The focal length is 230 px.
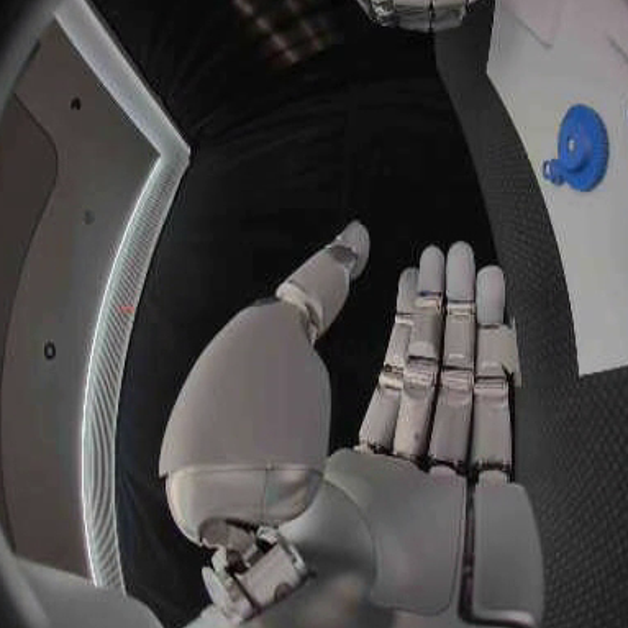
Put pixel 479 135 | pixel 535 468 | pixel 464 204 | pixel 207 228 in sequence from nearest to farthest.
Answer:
pixel 535 468 → pixel 479 135 → pixel 464 204 → pixel 207 228

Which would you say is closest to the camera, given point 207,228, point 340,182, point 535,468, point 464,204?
point 535,468

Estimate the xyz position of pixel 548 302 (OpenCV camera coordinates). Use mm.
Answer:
(249, -13, 155)

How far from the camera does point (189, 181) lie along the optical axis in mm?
1373

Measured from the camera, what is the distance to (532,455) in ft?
0.59

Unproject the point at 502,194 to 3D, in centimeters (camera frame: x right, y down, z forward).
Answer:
(26.9, -14.7, 23.5)

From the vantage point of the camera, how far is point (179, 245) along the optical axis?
1.20m

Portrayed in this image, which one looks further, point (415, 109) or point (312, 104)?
point (312, 104)

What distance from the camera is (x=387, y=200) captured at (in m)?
0.72

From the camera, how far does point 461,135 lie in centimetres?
66.5

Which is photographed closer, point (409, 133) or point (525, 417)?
point (525, 417)

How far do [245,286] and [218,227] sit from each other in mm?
379

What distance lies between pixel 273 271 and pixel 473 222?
2.356ft

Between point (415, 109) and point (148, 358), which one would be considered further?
point (148, 358)

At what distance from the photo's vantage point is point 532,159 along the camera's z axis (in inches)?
6.00

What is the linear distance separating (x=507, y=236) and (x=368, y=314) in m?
0.45

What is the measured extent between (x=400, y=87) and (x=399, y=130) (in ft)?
0.99

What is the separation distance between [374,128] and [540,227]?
888mm

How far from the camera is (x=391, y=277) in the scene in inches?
25.76

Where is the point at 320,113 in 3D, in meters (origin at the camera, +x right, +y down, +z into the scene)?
(0.007, -0.830, 1.000)

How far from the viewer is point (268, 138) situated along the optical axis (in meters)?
1.11

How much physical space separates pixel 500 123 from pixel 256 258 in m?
0.85

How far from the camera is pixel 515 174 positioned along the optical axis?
194 millimetres
